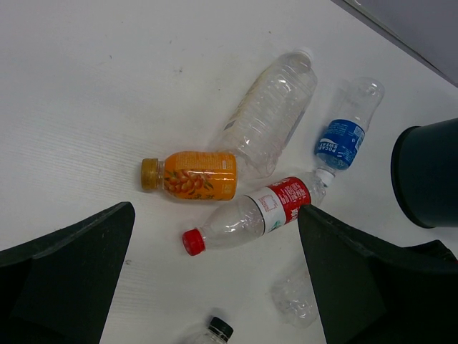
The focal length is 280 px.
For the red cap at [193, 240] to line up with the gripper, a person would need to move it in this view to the right.
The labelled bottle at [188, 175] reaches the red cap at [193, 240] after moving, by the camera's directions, 4 mm to the right, 81 mm down and 14 mm forward.
